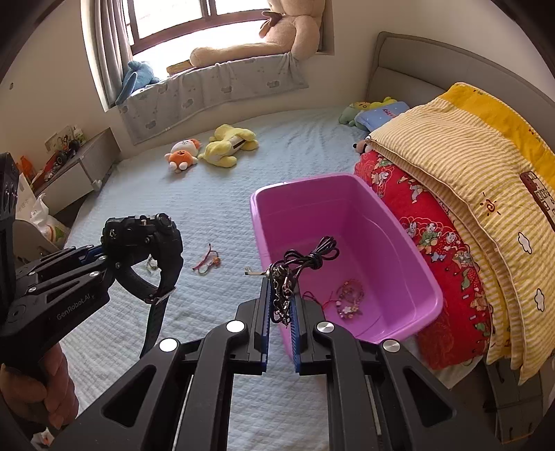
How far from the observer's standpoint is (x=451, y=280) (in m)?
0.276

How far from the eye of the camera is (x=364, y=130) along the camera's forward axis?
3.223 feet

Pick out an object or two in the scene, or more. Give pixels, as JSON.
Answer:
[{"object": "corded chain", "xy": [295, 273]}]

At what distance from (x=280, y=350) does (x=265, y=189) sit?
0.336 m

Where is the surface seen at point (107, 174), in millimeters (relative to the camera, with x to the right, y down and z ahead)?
(-1061, -386, 959)

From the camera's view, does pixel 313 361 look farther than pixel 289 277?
No

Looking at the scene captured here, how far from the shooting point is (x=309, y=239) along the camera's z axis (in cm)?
56.8

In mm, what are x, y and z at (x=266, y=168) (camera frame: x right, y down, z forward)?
(-47, -270, 805)

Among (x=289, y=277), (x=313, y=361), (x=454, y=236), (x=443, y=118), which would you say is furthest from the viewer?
(x=443, y=118)

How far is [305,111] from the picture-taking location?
1.178m

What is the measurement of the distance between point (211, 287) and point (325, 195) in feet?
1.159

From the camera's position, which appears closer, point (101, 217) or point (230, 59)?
point (101, 217)

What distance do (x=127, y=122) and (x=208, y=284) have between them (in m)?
1.191

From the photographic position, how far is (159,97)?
89.5 centimetres

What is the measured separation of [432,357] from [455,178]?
0.342 meters

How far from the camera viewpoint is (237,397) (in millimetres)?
336

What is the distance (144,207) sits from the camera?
728 mm

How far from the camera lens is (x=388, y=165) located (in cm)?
47.5
